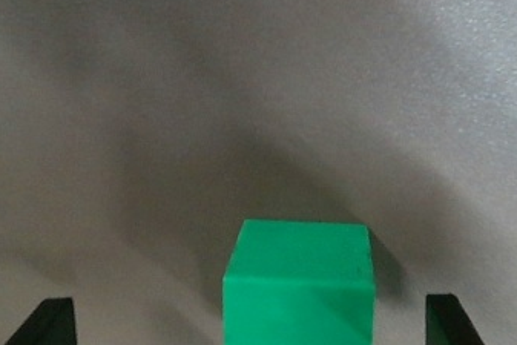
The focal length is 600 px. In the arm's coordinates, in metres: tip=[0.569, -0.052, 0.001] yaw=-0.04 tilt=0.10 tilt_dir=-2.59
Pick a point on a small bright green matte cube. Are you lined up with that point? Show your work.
Small bright green matte cube: pixel (298, 285)
Spot straight below the gripper: (251, 305)
Gap right in the picture ≈ 0.015 m
Gap up in the picture ≈ 0.025 m
Picture right, in the arm's axes = (cos(yaw), sin(yaw)) = (cos(-0.04), sin(-0.04)) = (0.999, -0.040)
Picture up, in the arm's axes = (-sin(yaw), cos(yaw)) = (0.040, 0.999)
Move = gap right · picture right + gap up · picture up = 0.015 · (0.999, -0.040) + 0.025 · (0.040, 0.999) = (0.016, 0.024) m
New position = tip + move = (0.569, -0.052) + (0.016, 0.024) = (0.585, -0.028) m
Length of the move = √(0.016² + 0.024²) = 0.029 m
Lined up (within 0.02 m)? 0.029 ≥ 0.02, so no
